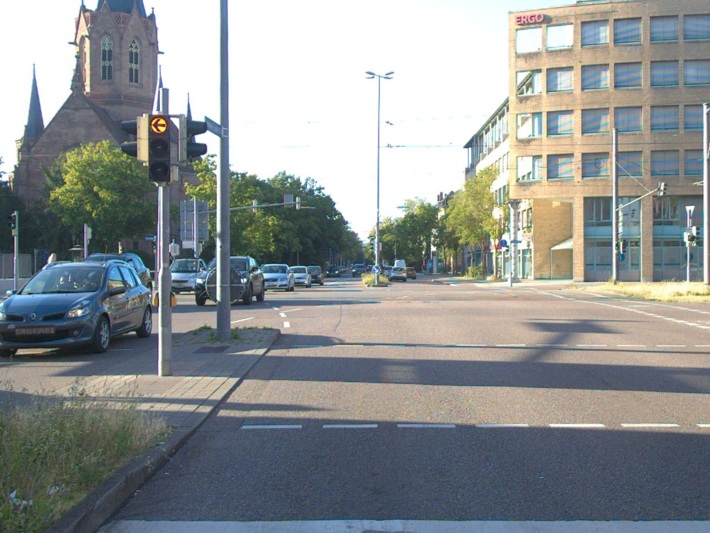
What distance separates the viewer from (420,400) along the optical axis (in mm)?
8330

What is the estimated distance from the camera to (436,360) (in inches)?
445

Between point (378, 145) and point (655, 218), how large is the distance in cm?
2490

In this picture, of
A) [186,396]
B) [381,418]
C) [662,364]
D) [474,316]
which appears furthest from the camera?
[474,316]

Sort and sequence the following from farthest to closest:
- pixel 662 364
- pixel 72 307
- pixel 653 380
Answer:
pixel 72 307 > pixel 662 364 > pixel 653 380

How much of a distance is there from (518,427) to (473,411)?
2.84 feet

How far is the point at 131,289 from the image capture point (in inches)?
551

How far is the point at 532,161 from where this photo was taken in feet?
216

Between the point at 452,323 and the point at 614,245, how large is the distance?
4559cm

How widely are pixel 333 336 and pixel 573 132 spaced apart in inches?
2136

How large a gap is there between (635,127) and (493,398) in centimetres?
5995

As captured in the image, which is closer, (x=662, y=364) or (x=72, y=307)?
(x=662, y=364)

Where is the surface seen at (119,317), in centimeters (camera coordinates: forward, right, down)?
(1374, -410, 84)

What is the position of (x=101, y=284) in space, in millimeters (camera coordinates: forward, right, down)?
(14042, -4512, 301)

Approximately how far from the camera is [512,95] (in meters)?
66.3

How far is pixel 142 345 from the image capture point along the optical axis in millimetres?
14022

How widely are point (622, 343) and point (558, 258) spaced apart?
64.4 meters

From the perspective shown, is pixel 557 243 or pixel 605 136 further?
pixel 557 243

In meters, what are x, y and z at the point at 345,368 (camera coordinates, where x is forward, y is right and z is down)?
(10.53, -0.12, 1.32)

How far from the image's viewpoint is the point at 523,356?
11686mm

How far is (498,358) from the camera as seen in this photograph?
11477 millimetres

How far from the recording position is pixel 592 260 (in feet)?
212

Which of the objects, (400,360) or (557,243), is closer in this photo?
(400,360)
